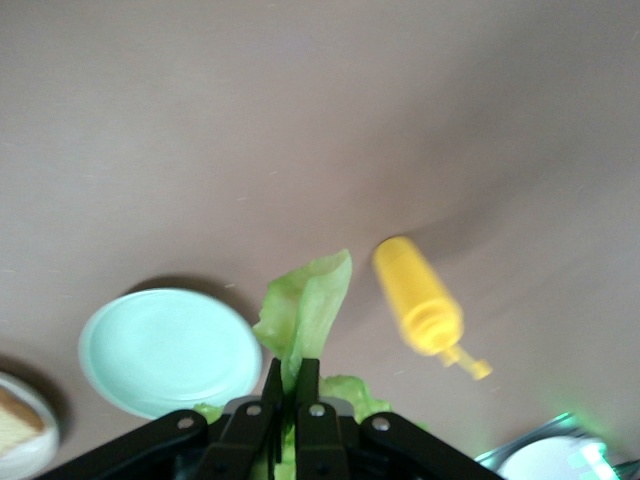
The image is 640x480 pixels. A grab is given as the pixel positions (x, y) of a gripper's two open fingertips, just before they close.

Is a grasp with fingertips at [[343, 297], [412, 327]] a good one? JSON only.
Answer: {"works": false, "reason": "finger_hits_object"}

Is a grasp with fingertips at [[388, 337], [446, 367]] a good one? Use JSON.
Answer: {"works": false, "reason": "misses"}

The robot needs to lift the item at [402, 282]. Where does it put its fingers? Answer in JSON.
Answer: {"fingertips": [[375, 324], [479, 307]]}

